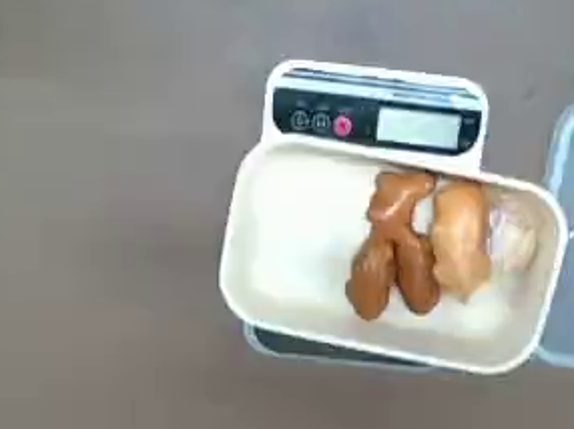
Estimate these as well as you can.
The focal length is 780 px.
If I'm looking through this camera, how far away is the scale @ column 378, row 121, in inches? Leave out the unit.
20.7

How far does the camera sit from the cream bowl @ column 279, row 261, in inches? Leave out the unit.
20.7

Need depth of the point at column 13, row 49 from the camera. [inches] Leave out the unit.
21.8

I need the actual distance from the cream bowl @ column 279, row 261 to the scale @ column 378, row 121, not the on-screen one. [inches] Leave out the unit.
4.5

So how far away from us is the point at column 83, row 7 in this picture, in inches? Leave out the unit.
21.5

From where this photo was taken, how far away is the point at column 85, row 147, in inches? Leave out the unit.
22.0

